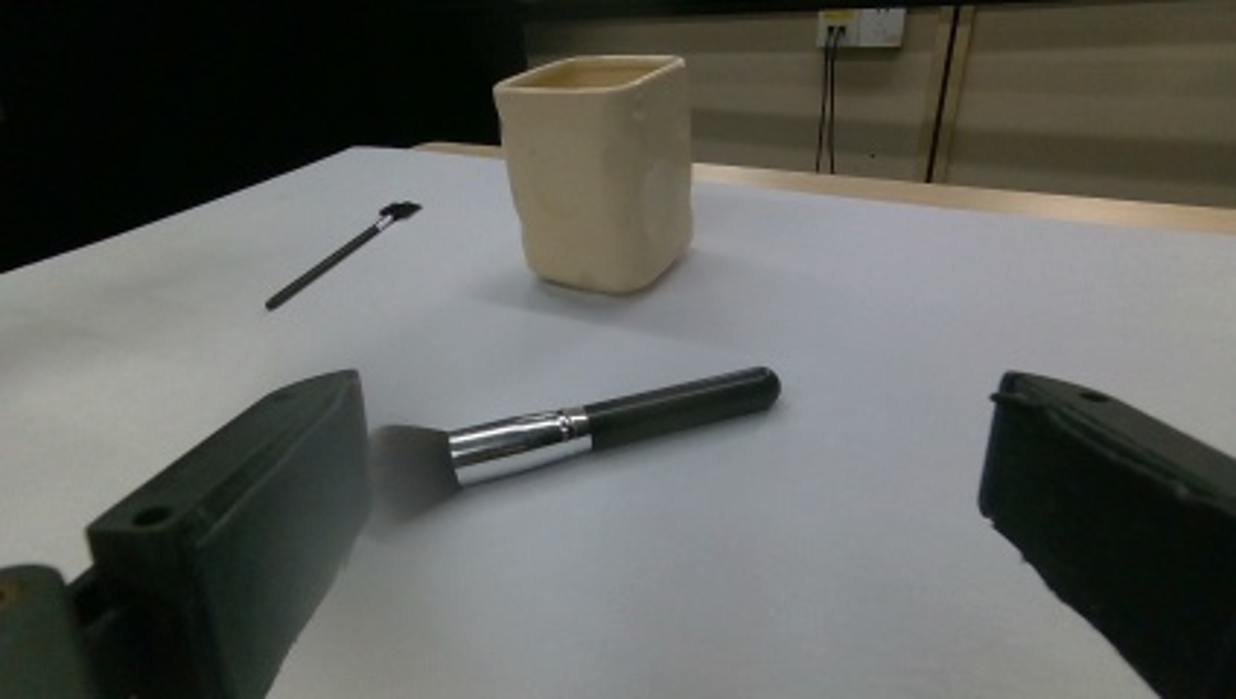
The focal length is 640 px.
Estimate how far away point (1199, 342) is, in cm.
26.0
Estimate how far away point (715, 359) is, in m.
0.287
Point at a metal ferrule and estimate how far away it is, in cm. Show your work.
Location: (511, 444)
Endpoints: (452, 459), (586, 429)
Size in pixels = sqrt((586 - 452)^2 + (459 - 429)^2) = 137 px
Real size ≈ 4.9 cm
Distance from the camera = focal length * real size / size in pixels = 640 * 4.9 / 137 = 22.9 cm
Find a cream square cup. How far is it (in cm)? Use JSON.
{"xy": [593, 109], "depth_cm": 28.4}
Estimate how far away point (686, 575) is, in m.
0.194
